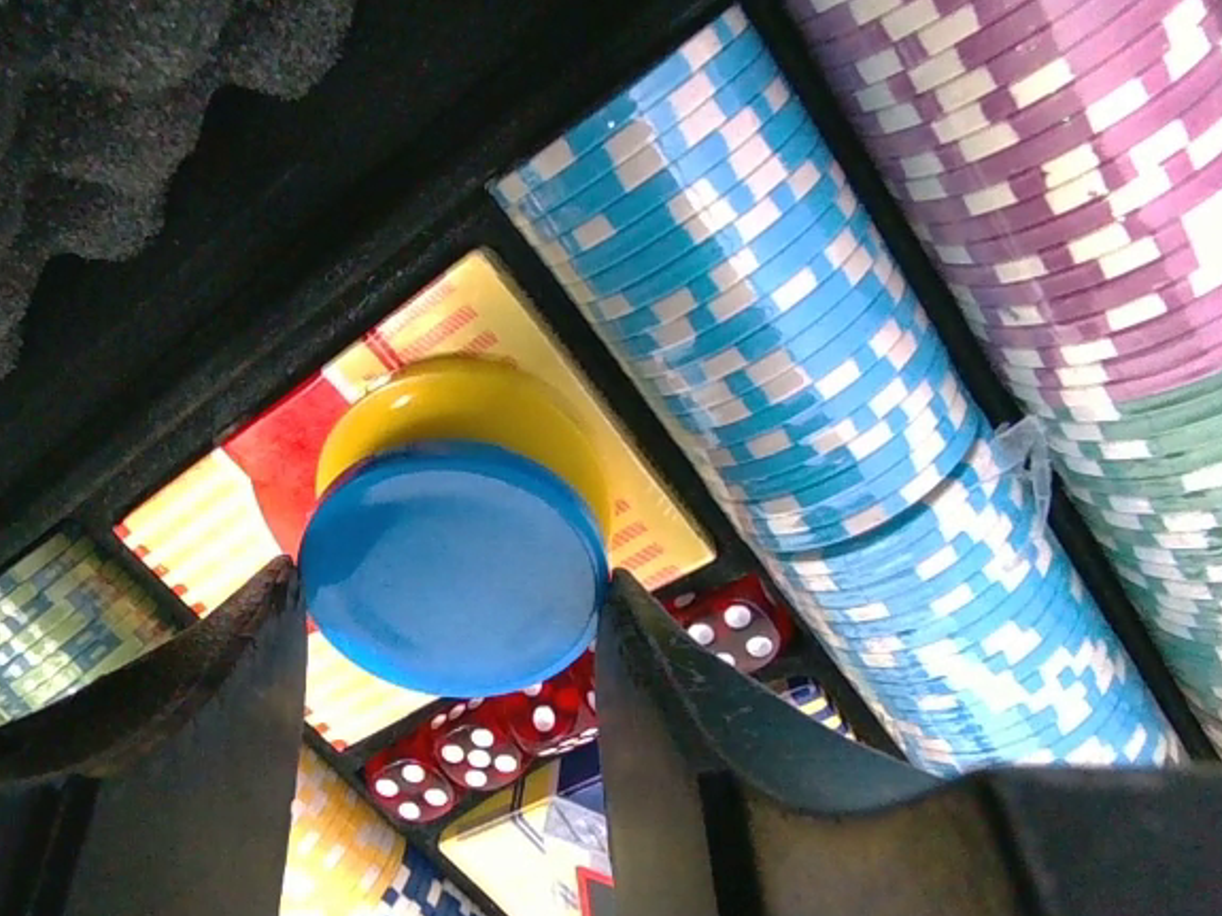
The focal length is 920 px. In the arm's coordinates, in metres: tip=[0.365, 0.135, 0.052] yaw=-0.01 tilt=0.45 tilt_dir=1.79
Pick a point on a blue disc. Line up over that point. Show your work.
Blue disc: pixel (453, 562)
Spot straight below the gripper: (461, 580)
Error right in the picture ≈ -0.001 m
Error up in the picture ≈ 0.006 m
Picture right, in the arm's axes = (cos(yaw), sin(yaw)) = (cos(-0.01), sin(-0.01)) = (1.000, -0.010)
Picture up, in the arm's axes = (-sin(yaw), cos(yaw)) = (0.010, 1.000)
Move = error right × picture right + error up × picture up = -0.001 × (1.000, -0.010) + 0.006 × (0.010, 1.000) = (-0.001, 0.006) m
Goal = tip + move = (0.365, 0.135) + (-0.001, 0.006) = (0.364, 0.141) m
Distance to move = √((-0.001)² + 0.006²) = 0.006 m
Lined up before the move (within 0.02 m)? 0.006 < 0.02, so yes
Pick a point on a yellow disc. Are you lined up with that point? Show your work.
Yellow disc: pixel (462, 409)
Spot straight below the gripper: (461, 580)
Error right in the picture ≈ 0.000 m
Error up in the picture ≈ 0.029 m
Picture right, in the arm's axes = (cos(yaw), sin(yaw)) = (cos(-0.01), sin(-0.01)) = (1.000, -0.010)
Picture up, in the arm's axes = (-sin(yaw), cos(yaw)) = (0.010, 1.000)
Move = error right × picture right + error up × picture up = 0.000 × (1.000, -0.010) + 0.029 × (0.010, 1.000) = (0.000, 0.029) m
Goal = tip + move = (0.365, 0.135) + (0.000, 0.029) = (0.365, 0.164) m
Distance to move = √(0.000² + 0.029²) = 0.029 m
Lined up (within 0.02 m)? 0.029 ≥ 0.02, so no
